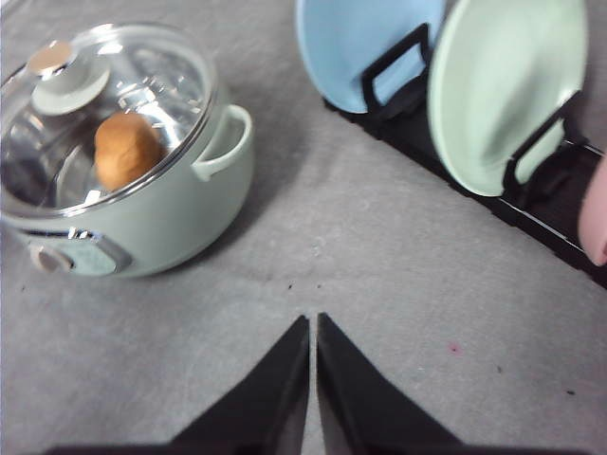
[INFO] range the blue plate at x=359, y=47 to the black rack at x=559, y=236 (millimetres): 282
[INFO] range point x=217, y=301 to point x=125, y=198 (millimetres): 139
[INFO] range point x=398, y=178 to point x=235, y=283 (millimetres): 208
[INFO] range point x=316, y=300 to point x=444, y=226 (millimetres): 149
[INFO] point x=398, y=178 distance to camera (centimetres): 46.9
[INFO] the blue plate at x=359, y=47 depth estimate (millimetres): 478
